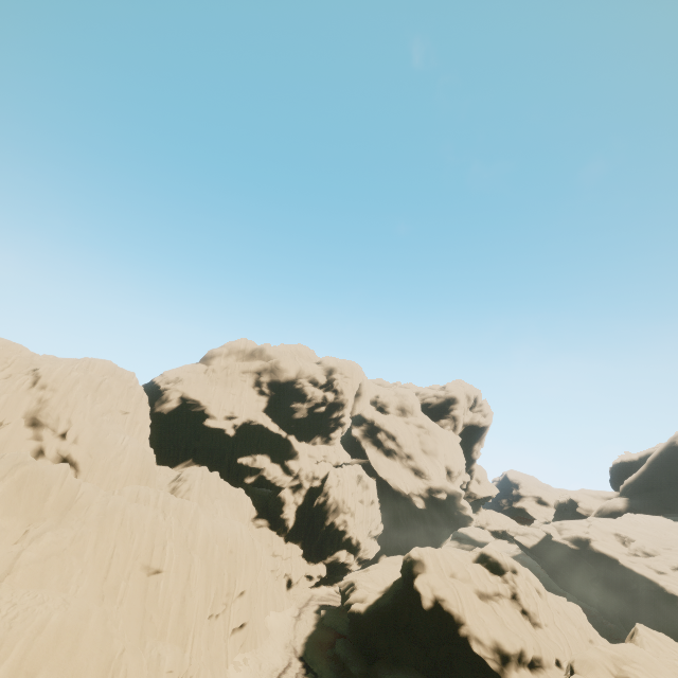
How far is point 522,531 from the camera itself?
66.1 meters

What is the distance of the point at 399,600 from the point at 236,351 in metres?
53.9

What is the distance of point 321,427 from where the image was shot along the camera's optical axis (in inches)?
2466

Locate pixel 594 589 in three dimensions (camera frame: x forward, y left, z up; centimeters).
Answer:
(5241, -3955, -3873)

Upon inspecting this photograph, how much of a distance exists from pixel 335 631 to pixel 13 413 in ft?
132

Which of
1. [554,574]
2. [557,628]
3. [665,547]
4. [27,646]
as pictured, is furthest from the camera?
[554,574]

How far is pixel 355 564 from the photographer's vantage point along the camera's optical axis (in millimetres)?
57562

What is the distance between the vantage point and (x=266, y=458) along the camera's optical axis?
186 ft

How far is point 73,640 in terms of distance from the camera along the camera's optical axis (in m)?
12.9

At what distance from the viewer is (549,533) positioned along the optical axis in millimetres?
61000

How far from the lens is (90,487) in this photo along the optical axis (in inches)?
1007

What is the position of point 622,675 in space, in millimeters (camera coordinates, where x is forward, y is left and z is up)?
(14875, -12435, -14759)

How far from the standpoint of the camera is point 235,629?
3155 centimetres

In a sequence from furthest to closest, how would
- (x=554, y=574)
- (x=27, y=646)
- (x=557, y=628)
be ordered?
(x=554, y=574) → (x=557, y=628) → (x=27, y=646)

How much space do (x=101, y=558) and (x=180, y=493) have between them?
20299mm

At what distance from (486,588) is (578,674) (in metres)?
17.8

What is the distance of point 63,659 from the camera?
479 inches

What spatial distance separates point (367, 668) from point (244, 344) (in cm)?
5699

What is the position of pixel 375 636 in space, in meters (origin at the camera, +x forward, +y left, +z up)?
(31.95, -3.44, -28.01)

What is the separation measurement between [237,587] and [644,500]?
292 ft

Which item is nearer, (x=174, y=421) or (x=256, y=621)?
(x=256, y=621)

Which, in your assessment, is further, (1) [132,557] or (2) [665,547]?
(2) [665,547]

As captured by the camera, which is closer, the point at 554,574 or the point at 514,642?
the point at 514,642
